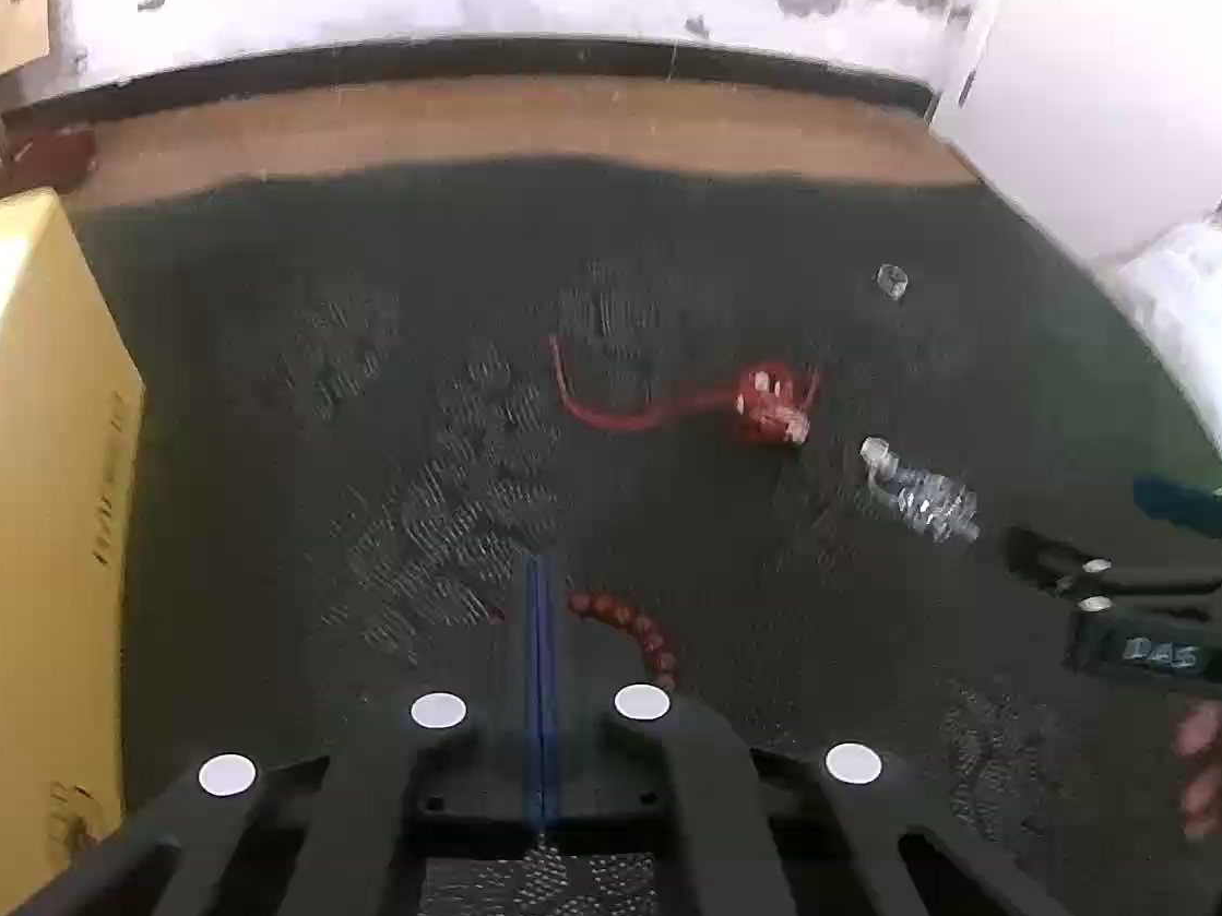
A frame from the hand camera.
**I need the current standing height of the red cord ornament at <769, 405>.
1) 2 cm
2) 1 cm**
1) 2 cm

